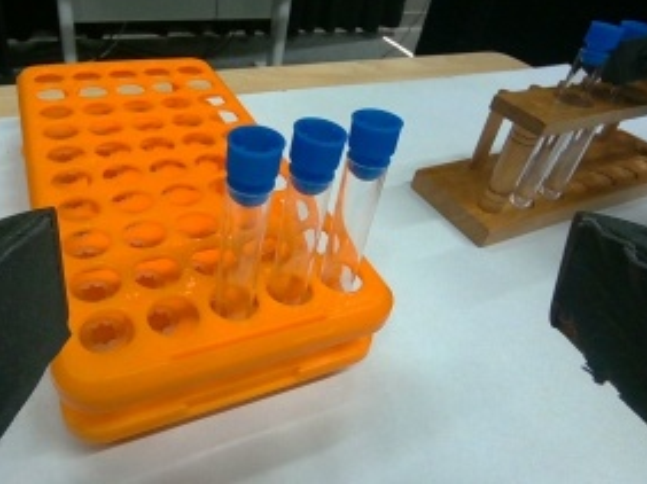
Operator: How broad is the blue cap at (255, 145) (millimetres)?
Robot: 14 millimeters
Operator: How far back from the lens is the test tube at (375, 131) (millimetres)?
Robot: 154 millimeters
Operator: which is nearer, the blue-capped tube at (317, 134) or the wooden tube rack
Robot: the blue-capped tube
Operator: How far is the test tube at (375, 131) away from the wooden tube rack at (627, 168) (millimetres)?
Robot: 332 millimeters
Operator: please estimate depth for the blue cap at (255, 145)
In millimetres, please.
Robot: 141 millimeters
